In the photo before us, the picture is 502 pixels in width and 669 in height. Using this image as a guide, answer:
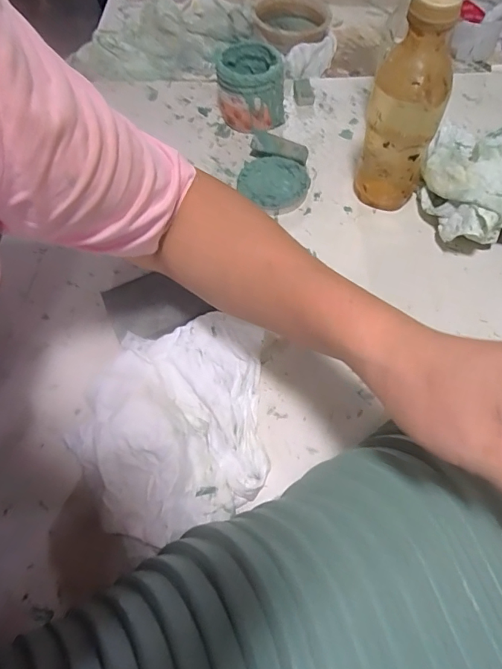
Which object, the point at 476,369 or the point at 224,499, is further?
the point at 224,499

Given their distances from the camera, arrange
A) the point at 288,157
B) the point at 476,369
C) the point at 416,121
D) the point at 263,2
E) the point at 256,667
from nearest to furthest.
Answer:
the point at 476,369 < the point at 256,667 < the point at 416,121 < the point at 288,157 < the point at 263,2

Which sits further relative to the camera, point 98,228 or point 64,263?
point 64,263

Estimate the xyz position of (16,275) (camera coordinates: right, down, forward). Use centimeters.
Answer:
(-24.9, -6.4, 49.4)

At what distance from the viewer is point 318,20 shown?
2.408 ft

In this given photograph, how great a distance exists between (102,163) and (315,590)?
0.828 feet

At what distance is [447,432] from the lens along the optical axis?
184 millimetres

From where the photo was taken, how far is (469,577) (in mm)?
213

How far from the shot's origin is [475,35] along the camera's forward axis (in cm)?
63.2

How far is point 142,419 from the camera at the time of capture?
347 millimetres

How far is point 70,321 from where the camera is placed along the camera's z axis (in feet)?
1.526

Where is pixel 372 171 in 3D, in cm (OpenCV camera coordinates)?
(13.2, -17.6, 46.2)

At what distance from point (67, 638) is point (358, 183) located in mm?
474

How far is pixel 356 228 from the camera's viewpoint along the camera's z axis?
49.4 cm

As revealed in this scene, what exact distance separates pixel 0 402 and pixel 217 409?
20.2 centimetres

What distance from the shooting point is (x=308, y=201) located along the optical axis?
52.3 centimetres

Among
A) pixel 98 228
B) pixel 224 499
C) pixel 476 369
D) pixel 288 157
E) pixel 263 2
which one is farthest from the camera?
pixel 263 2

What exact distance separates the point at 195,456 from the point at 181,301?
15.3 centimetres

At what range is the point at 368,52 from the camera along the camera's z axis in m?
0.709

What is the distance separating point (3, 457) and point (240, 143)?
1.478 ft

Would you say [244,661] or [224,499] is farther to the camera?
[224,499]

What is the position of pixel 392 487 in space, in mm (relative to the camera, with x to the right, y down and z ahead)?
(81, 88, 247)
